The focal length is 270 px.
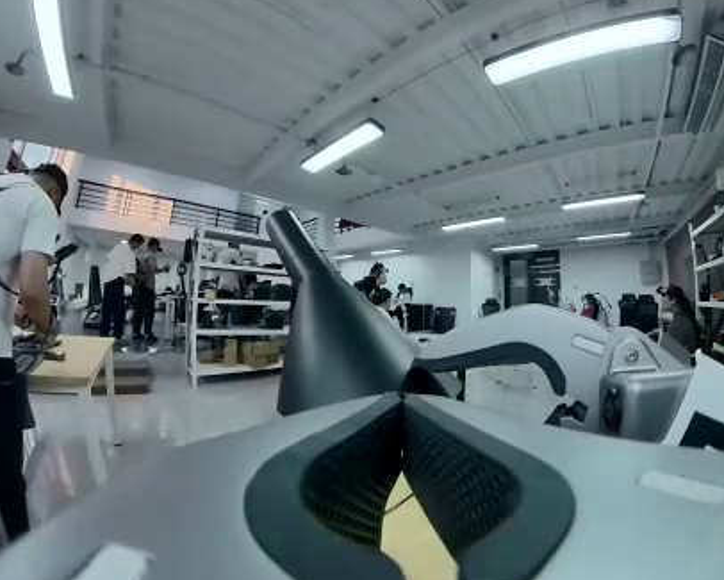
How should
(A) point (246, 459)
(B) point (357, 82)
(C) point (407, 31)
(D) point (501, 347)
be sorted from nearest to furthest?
(A) point (246, 459) → (D) point (501, 347) → (C) point (407, 31) → (B) point (357, 82)

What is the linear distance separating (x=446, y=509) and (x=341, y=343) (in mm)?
125

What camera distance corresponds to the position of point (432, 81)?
339.2 centimetres

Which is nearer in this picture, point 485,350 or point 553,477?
point 553,477

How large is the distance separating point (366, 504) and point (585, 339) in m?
0.12

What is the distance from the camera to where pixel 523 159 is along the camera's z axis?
4.89 m

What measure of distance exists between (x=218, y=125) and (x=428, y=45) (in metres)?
4.28

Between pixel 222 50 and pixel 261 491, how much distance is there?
4869 millimetres

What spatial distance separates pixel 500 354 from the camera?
135 millimetres

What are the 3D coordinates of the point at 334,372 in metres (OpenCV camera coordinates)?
(-0.019, 0.055, 0.181)

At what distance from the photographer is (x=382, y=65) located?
3128 mm

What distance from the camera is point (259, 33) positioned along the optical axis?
2.64 meters

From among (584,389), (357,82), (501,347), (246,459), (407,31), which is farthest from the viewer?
(357,82)

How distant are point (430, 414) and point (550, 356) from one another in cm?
7.2

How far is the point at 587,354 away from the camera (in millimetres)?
99

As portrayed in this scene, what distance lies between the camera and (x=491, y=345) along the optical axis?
0.456 ft

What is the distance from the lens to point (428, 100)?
384.2 cm

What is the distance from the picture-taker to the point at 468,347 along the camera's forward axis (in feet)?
0.49

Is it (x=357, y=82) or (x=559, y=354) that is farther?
(x=357, y=82)

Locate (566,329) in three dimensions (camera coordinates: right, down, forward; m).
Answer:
(0.099, 0.022, 0.109)

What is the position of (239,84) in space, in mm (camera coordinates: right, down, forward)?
(-2125, -3238, 3614)

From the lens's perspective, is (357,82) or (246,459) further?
(357,82)

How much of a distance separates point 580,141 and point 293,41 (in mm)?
5706
